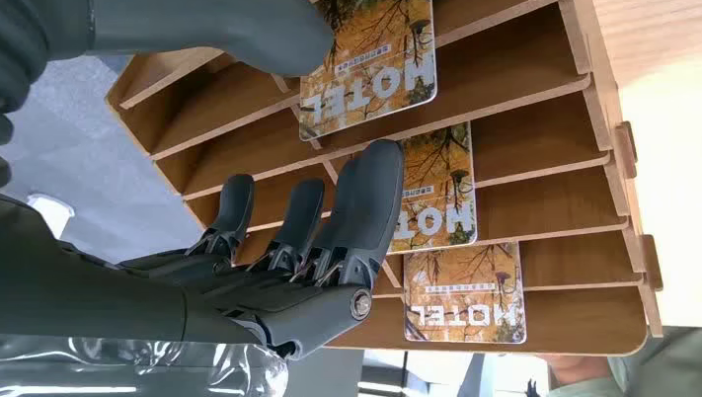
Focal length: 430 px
Which is further off, the wooden slotted rack @ [576, 82] or the point at [171, 105]?

The point at [171, 105].

Answer this for the image: the point at [521, 128] closer to the camera than the point at [459, 29]? Return a boolean.

False

How distant is the point at [521, 128] from the wooden slotted rack @ [576, 82] in centimetres?

3.8 cm.

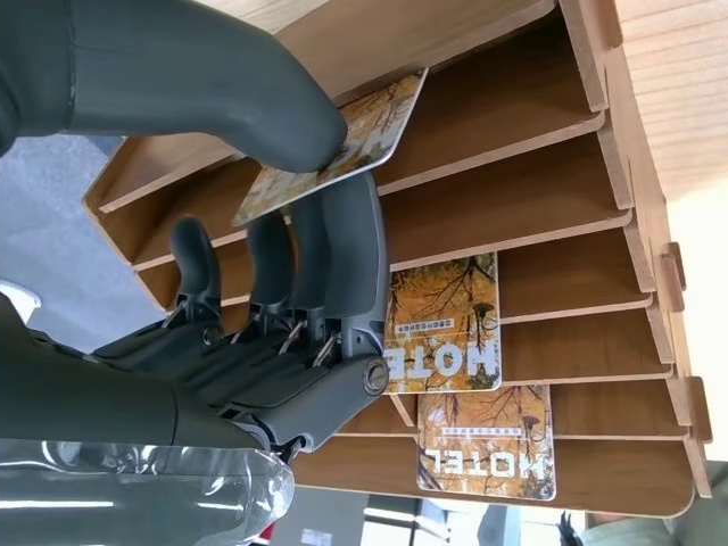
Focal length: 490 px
Which is further off, the point at [536, 405] or the wooden rack @ [580, 216]?

The point at [536, 405].

Answer this for the image: the point at [139, 221] closer to the camera than the point at [575, 305]? Return a boolean.

False

How distant is the wooden rack @ [580, 216] from the point at [536, 405] in centimetres?

8.3 cm.

